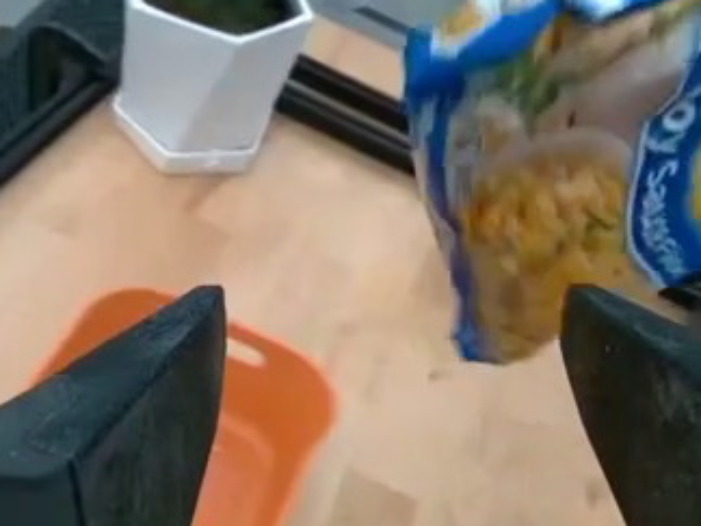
lateral move to align with the packet near (635, 83) (cm) ... 4.7 right
lateral move to align with the orange bin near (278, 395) (cm) ... 4.4 left
Hand cam up/down from the gripper's centerline for the packet near (635, 83) ... up
tool tip to the orange bin along axis (cm) ... 24.4
end effector approach offset of the packet near (635, 83) (cm) ... 3.7
